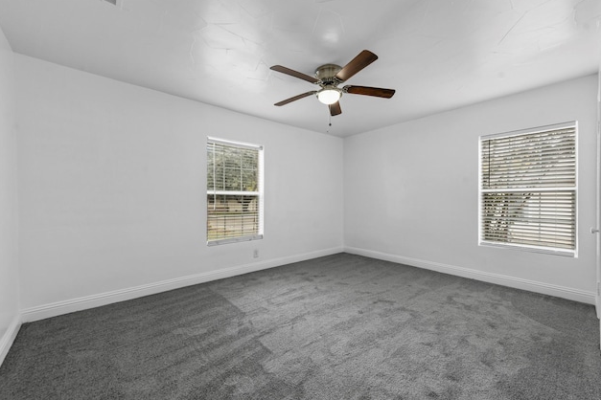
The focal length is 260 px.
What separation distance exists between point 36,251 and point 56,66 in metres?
1.88

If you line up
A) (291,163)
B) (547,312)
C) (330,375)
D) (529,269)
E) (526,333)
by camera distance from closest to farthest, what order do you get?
1. (330,375)
2. (526,333)
3. (547,312)
4. (529,269)
5. (291,163)

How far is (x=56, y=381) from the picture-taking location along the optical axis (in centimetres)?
175

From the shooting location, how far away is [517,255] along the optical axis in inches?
136

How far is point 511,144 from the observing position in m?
3.55

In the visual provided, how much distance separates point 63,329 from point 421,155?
5.07m

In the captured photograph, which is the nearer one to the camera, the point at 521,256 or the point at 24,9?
the point at 24,9

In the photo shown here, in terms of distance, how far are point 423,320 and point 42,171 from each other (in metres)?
4.05

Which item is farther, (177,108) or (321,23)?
(177,108)

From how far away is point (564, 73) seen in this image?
9.34ft

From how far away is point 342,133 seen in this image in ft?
17.7

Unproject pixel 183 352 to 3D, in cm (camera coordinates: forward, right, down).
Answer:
(206, -91, 119)

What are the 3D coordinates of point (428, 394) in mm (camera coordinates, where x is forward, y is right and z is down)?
(1604, 786, 1192)

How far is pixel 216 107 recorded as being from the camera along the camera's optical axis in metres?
3.86

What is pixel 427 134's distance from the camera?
14.3 ft

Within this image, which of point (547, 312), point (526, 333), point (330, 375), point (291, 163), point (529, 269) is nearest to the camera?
point (330, 375)

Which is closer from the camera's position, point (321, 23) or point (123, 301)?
point (321, 23)

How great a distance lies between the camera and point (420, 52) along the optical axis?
2417 millimetres

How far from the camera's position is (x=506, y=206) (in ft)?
11.8

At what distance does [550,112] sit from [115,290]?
5.60 metres

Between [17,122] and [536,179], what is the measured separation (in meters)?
5.81

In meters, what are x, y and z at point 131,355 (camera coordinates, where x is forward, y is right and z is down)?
(2.02, -1.29, 1.19)

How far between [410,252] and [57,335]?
184 inches
